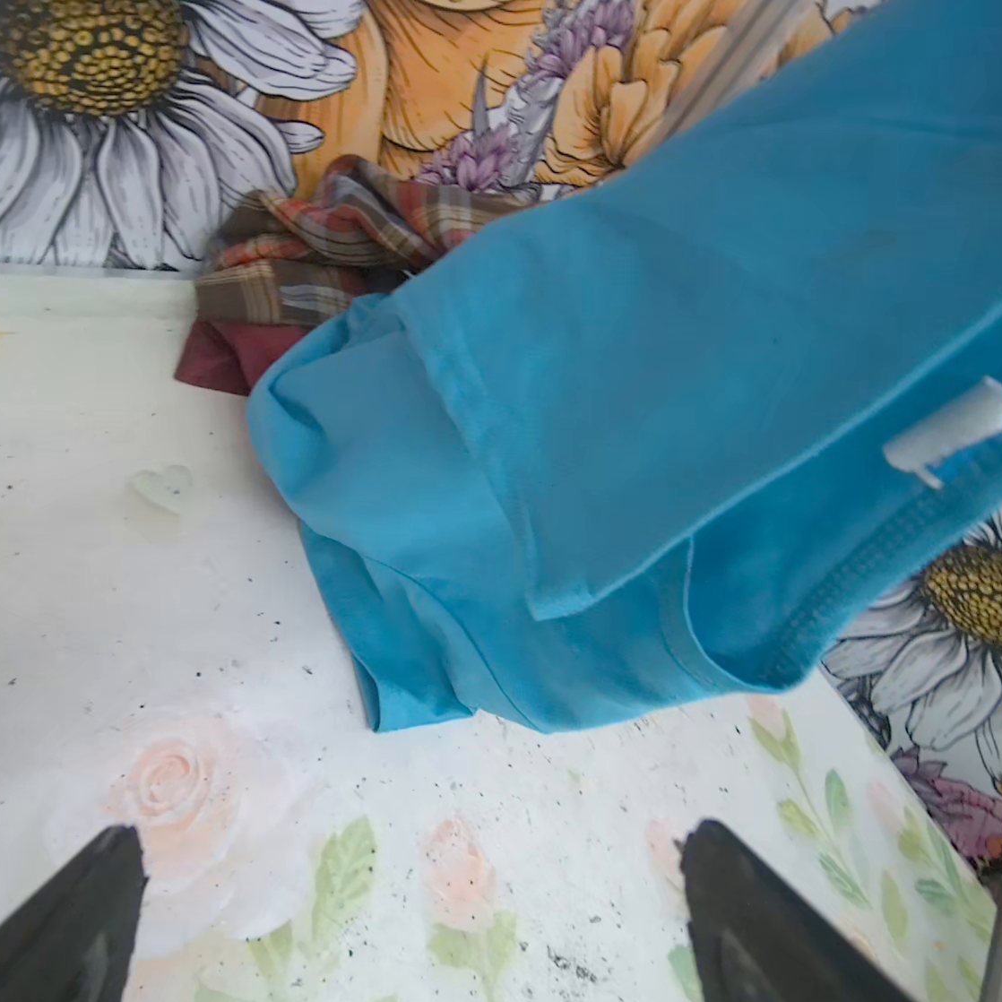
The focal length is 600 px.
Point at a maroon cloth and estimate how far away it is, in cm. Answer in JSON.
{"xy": [232, 352], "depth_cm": 41.5}
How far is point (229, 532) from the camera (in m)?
0.36
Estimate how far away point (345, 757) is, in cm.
32.0
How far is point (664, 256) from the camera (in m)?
0.19
